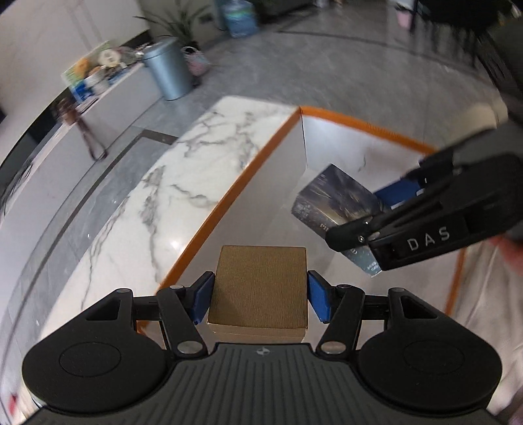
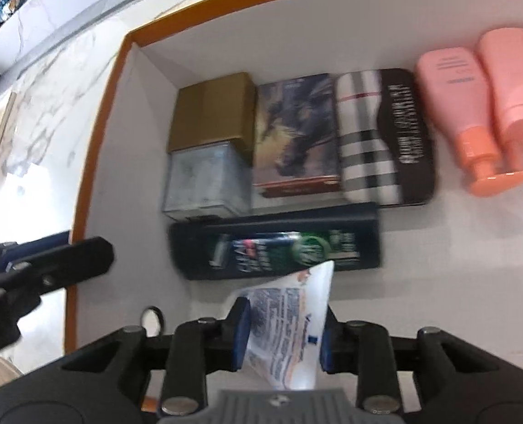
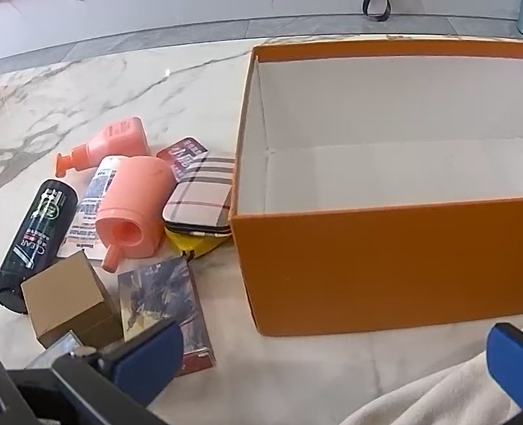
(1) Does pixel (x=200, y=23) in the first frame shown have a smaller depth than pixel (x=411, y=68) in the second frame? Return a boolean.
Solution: False
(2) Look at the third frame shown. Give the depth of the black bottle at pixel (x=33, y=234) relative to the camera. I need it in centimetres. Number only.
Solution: 39.3
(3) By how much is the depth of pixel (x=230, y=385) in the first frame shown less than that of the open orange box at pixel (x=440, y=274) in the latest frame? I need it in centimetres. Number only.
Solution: 23.0
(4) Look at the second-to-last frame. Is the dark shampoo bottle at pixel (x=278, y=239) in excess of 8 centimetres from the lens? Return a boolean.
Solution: True
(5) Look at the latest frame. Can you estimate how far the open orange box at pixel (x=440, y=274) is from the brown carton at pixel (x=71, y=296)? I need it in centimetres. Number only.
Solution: 25.4
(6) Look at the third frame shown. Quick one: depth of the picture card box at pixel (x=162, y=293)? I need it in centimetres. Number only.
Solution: 34.0
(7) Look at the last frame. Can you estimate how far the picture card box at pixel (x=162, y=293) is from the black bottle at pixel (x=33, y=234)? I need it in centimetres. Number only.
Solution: 14.9
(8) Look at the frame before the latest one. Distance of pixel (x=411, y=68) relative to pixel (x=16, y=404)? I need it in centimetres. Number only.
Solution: 27.9
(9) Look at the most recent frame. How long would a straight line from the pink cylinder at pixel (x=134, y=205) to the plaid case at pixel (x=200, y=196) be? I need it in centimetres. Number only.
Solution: 5.5
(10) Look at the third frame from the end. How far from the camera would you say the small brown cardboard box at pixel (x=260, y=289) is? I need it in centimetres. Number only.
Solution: 12.6
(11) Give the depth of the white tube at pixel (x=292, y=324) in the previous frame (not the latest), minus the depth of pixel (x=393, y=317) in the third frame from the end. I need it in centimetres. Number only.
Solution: 4.8
